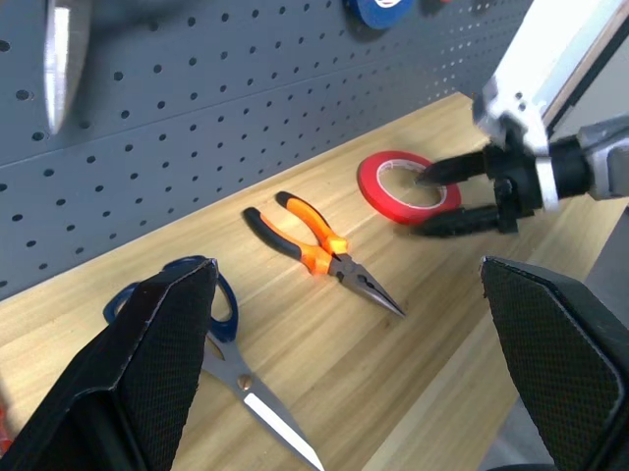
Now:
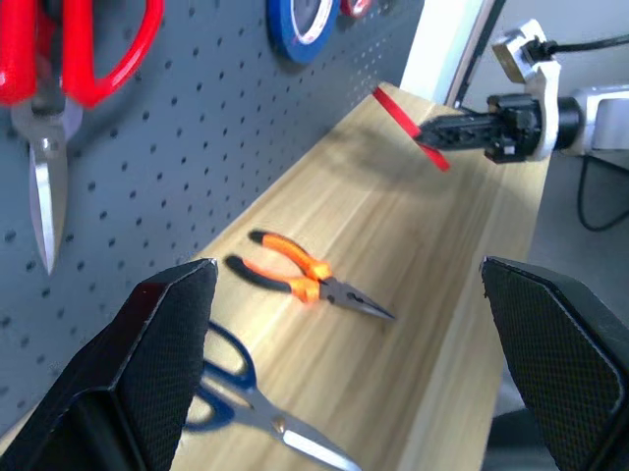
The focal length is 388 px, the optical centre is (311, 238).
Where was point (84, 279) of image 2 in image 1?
[91, 176]
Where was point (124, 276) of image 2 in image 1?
[135, 191]
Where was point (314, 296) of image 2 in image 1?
[323, 269]
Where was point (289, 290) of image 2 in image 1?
[299, 256]
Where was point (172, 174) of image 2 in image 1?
[207, 99]
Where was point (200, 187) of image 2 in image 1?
[235, 127]
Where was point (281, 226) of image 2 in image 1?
[311, 196]
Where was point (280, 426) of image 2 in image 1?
[245, 386]
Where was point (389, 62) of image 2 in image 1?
[470, 71]
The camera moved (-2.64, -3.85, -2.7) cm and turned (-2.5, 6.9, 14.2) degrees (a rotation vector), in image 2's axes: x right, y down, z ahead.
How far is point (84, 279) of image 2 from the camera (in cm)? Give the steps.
In image 1: (91, 176)
Lens distortion: small
Without the rotation = (91, 176) rotated by (2.5, -6.9, -14.2) degrees = (12, 220)
Parallax in x = 12 - 84 = -72 px
Pixels from centre = 12 - 311 = -299 px
Depth = (focal length * move right - pixels from centre * move ahead) / parallax = (388 * (-2.64) - (-299) * (-2.7)) / (-72) = (-1024.32 - 807.3) / (-72) = -1831.62 / (-72) = 25.4 cm
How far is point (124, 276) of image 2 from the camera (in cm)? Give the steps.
In image 1: (135, 191)
Lens distortion: small
Without the rotation = (135, 191) rotated by (2.5, -6.9, -14.2) degrees = (66, 224)
Parallax in x = 66 - 124 = -58 px
Pixels from centre = 66 - 311 = -245 px
Depth = (focal length * move right - pixels from centre * move ahead) / parallax = (388 * (-2.64) - (-245) * (-2.7)) / (-58) = (-1024.32 - 661.5) / (-58) = -1685.82 / (-58) = 29.1 cm
